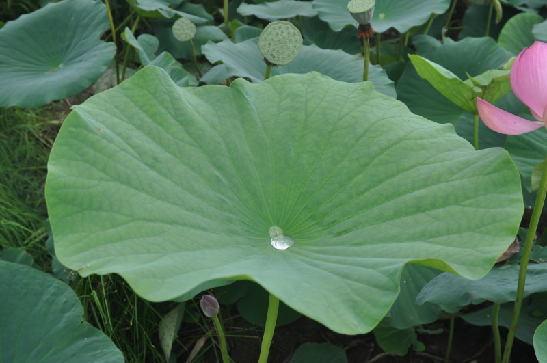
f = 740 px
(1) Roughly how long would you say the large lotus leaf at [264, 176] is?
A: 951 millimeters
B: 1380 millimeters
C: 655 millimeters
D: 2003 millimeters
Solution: C
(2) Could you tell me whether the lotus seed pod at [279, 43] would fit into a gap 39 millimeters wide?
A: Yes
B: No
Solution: B
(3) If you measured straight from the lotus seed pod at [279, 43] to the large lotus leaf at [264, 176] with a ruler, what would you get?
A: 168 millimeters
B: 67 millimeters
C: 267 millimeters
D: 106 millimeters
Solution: C
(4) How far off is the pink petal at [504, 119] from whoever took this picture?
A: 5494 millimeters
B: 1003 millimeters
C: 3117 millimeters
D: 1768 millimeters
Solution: B
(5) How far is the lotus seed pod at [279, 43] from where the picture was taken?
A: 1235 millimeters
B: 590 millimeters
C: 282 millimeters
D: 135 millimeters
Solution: A
